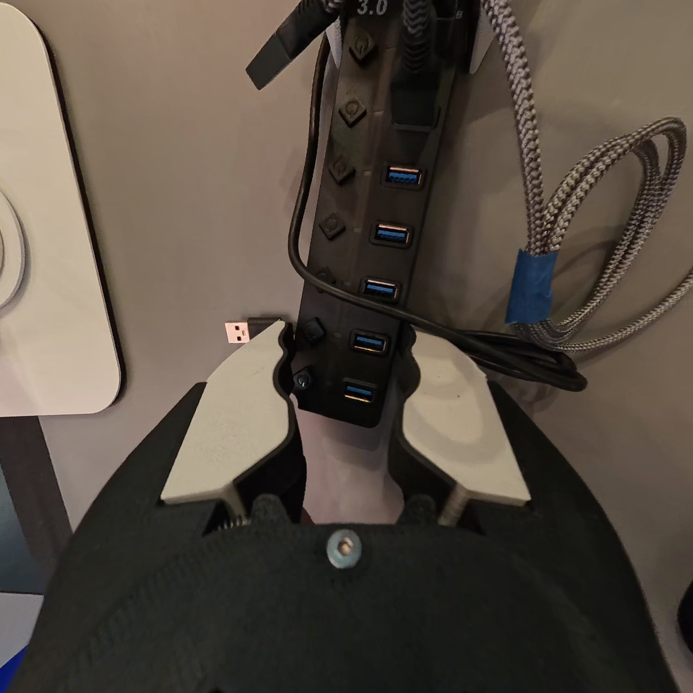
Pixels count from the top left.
**How far off is the spot at (391, 353) from the long black USB hub @ (360, 262)? Roughly is fine.**
around 4 cm

**Of the long black USB hub @ (360, 262) and the spot at (284, 582), which one is farther from the camera?**
the long black USB hub @ (360, 262)

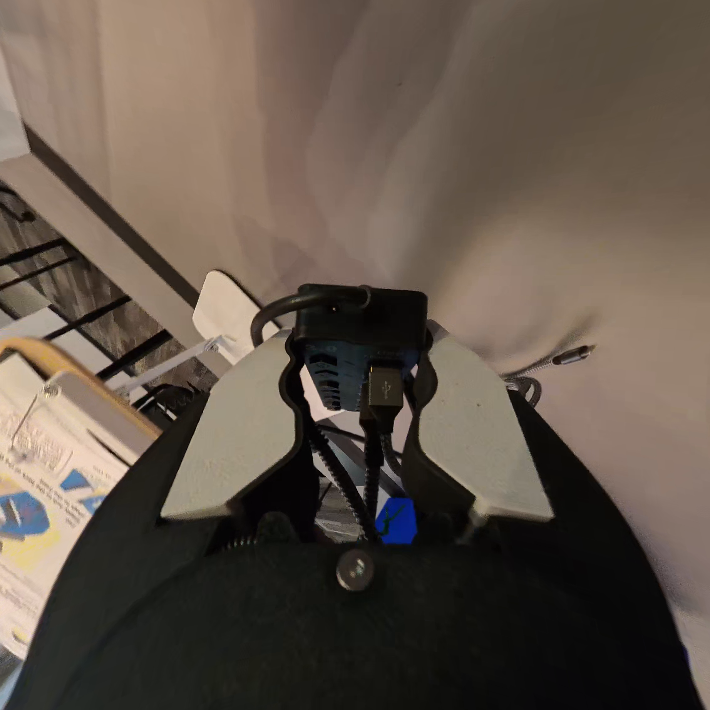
**How far off is the spot at (177, 209) from the black USB hub @ (362, 316)? Roughly is fine.**
around 31 cm

**Of the black USB hub @ (362, 316) and the spot at (194, 257), which one is farther from the camera?**
the spot at (194, 257)

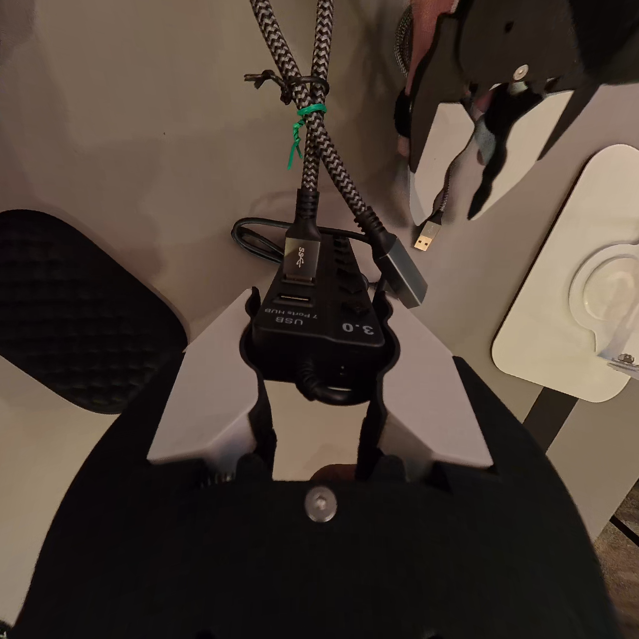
**How far off is the black USB hub @ (321, 321) from the spot at (261, 408)? Roughly is fine.**
around 3 cm

**Of the spot at (616, 61) and the spot at (470, 83), which one is farther from the camera?**
the spot at (470, 83)

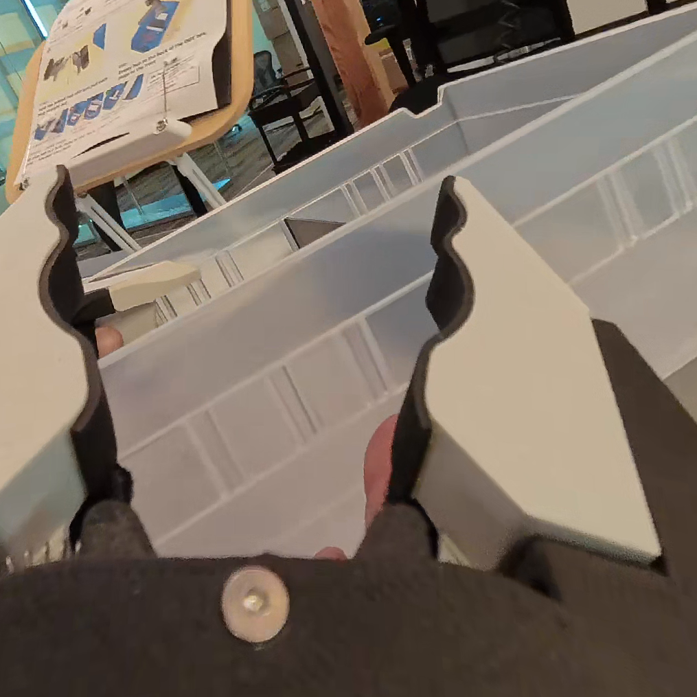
**How far off is the clipboard @ (136, 64) from the spot at (274, 371)? Roughly is fine.**
around 47 cm

**Of the clipboard @ (136, 64) and the spot at (389, 279), which one is farther from the camera?**
the clipboard @ (136, 64)

